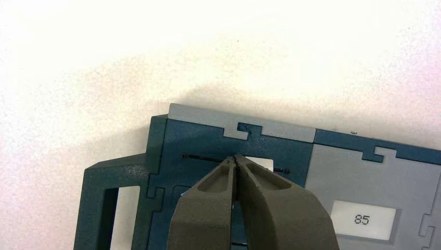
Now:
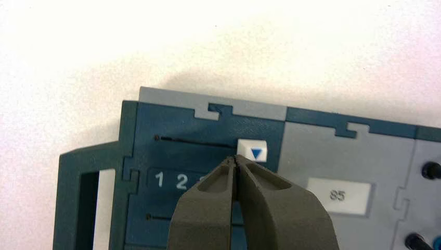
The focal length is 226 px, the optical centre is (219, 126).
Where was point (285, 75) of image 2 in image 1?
[304, 92]
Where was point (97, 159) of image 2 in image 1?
[122, 174]
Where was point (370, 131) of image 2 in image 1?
[397, 156]
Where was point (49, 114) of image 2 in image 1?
[66, 122]
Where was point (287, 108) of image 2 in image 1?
[316, 130]
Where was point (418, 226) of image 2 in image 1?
out of view
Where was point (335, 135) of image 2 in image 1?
[362, 159]
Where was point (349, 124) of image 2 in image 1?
[377, 149]
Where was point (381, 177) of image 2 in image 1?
[407, 203]
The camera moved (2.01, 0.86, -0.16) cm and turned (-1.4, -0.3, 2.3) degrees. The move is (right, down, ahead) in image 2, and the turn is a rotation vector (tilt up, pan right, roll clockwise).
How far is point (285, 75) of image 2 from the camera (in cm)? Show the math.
In image 1: (304, 92)
Lens distortion: small
Corrected for the turn = (304, 92) rotated by (1.4, 0.3, -2.3) degrees = (304, 83)
Disparity in x = 304 - 285 = 19 px
Pixels from centre = 304 - 219 = 85 px
Depth = (focal length * move right - pixels from centre * move ahead) / disparity = (226 * 2.01 - 85 * (-0.16)) / 19 = (454.26 - (-13.6)) / 19 = 467.86 / 19 = 24.6 cm
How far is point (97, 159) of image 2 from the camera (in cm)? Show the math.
In image 1: (122, 174)
Lens distortion: small
Corrected for the turn = (122, 174) rotated by (1.4, 0.3, -2.3) degrees = (126, 172)
Disparity in x = 126 - 97 = 29 px
Pixels from centre = 126 - 219 = -93 px
Depth = (focal length * move right - pixels from centre * move ahead) / disparity = (226 * 2.01 - (-93) * (-0.16)) / 29 = (454.26 - 14.88) / 29 = 439.38 / 29 = 15.2 cm
